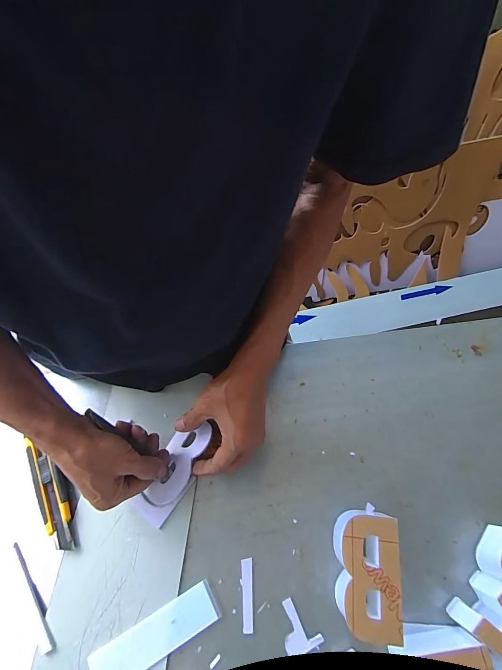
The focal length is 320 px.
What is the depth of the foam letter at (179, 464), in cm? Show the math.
Edges: (204, 422), (156, 507)
Real span ~ 12.1 cm
Apparent span = sqrt((204 - 156)**2 + (507 - 422)**2) = 98 px
Distance from the camera = focal length * real span / apparent span = 320 * 12.1 / 98 = 39.5 cm
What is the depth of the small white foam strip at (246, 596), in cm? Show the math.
Edges: (246, 558), (247, 635)
Real span ~ 8.5 cm
Apparent span = sqrt((247 - 246)**2 + (635 - 558)**2) = 77 px
Distance from the camera = focal length * real span / apparent span = 320 * 8.5 / 77 = 35.3 cm
